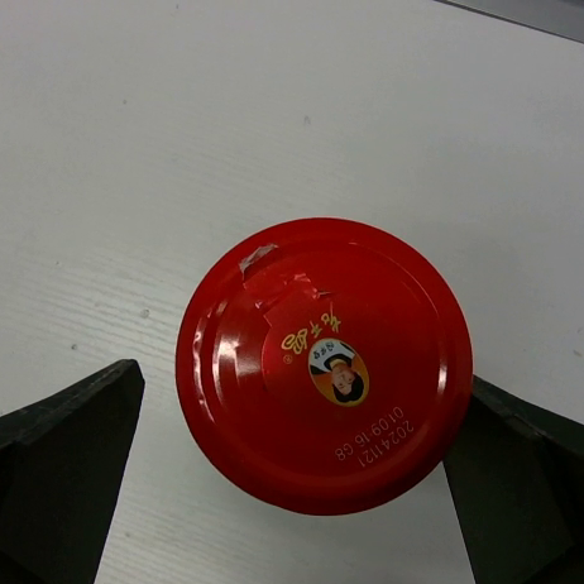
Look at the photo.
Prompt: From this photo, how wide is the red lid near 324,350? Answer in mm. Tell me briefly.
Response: I'd estimate 65 mm.

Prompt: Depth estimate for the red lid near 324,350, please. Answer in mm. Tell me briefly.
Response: I'd say 108 mm.

